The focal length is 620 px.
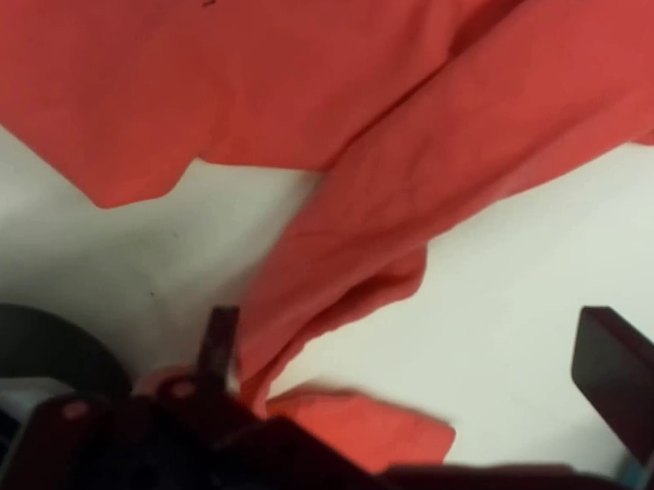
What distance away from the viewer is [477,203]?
20.3 cm

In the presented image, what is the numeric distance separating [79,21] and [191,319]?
12.5 cm

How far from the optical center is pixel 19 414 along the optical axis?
0.168 meters

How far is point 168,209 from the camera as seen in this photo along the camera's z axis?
240 mm

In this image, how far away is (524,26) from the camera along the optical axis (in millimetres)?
206

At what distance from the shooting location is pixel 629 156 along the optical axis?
250 millimetres

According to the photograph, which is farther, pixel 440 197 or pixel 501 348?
pixel 501 348

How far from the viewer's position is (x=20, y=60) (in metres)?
0.173

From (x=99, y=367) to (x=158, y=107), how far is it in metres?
0.100

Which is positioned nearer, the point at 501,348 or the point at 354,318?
the point at 354,318

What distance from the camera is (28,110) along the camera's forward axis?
0.183m

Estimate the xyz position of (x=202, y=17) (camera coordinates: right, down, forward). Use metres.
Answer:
(-0.040, -0.072, 0.195)

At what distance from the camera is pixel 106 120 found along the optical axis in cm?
19.5

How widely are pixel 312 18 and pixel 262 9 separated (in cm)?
1.7

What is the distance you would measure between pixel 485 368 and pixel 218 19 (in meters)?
0.178

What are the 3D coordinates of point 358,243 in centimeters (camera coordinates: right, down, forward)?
(1.0, -0.1, 21.0)

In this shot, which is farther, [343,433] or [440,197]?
[343,433]

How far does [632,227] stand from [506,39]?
102mm

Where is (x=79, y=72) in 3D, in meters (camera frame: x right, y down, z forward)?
(-0.075, -0.052, 0.182)

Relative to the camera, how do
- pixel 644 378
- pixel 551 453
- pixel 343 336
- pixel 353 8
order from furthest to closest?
pixel 551 453, pixel 343 336, pixel 353 8, pixel 644 378

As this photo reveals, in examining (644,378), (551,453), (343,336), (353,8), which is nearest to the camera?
(644,378)

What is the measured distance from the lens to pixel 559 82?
8.19 inches

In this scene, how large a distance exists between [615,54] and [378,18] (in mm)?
77
